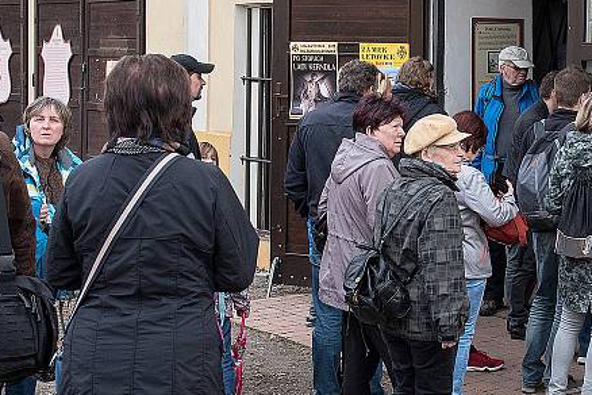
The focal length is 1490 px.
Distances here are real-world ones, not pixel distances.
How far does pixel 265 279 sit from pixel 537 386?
3.96 meters

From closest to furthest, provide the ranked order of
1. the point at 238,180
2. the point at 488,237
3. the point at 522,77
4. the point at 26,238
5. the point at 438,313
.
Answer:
the point at 26,238 < the point at 438,313 < the point at 488,237 < the point at 522,77 < the point at 238,180

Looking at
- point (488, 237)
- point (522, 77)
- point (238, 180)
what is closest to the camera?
point (488, 237)

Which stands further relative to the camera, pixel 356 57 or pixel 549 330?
pixel 356 57

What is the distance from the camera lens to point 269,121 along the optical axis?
1198 centimetres

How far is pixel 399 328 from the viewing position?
5836 millimetres

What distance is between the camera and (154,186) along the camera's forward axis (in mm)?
4175

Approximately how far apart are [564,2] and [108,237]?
7.62 metres

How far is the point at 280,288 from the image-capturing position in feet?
37.2

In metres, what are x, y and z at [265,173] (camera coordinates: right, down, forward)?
(-0.25, -0.19, 12.07)

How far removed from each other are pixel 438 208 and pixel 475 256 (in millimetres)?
1382

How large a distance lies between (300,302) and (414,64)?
3070mm

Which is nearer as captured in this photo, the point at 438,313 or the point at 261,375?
the point at 438,313

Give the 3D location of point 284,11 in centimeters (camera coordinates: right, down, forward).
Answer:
(-8, -133, 1072)

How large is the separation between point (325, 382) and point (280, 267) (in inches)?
140

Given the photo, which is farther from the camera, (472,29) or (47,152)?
(472,29)

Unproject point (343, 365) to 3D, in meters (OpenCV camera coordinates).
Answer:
(0.22, 0.76, 6.72)

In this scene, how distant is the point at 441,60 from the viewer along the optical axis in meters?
10.4

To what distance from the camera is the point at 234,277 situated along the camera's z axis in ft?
14.2

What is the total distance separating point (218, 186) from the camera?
14.0ft

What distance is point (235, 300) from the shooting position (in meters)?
7.34

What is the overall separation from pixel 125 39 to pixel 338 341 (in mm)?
7063

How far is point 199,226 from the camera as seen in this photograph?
4.21 m
